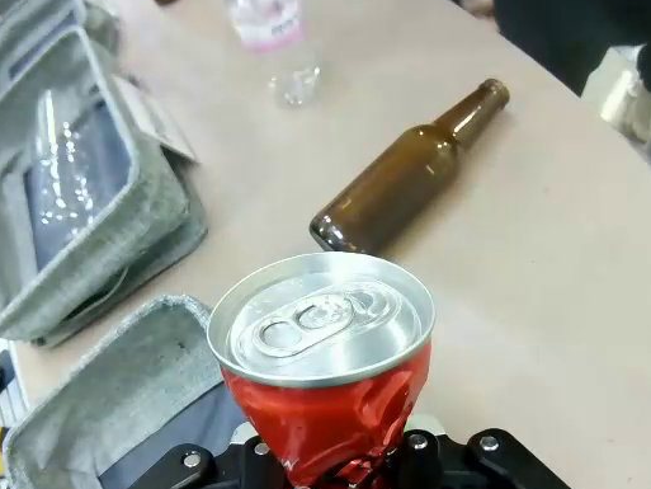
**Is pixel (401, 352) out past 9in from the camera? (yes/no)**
No

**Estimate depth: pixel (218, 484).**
Around 102mm

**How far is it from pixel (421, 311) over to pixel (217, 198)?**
Around 371mm

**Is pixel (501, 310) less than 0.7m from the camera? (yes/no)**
Yes

